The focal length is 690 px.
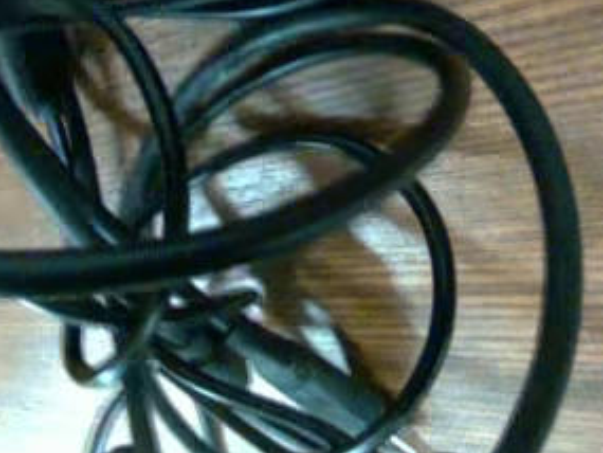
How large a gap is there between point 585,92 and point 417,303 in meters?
0.051

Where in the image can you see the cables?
(252, 233)

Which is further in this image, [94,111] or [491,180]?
[94,111]

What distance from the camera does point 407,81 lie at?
107 mm

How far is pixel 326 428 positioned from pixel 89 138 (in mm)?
80

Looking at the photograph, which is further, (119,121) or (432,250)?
(119,121)

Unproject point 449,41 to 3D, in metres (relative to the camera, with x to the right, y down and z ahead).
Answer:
(0.021, -0.026, 0.096)

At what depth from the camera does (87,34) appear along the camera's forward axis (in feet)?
0.441

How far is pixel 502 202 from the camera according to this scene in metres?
0.110

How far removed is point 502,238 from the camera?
11.3 centimetres

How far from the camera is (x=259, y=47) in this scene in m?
0.113

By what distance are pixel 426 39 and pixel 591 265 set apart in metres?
0.044

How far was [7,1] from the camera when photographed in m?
0.110

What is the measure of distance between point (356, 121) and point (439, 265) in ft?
0.091

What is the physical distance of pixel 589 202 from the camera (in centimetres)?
10.3

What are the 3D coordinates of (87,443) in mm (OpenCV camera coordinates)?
(-73, 74, 233)

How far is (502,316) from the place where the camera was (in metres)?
0.122
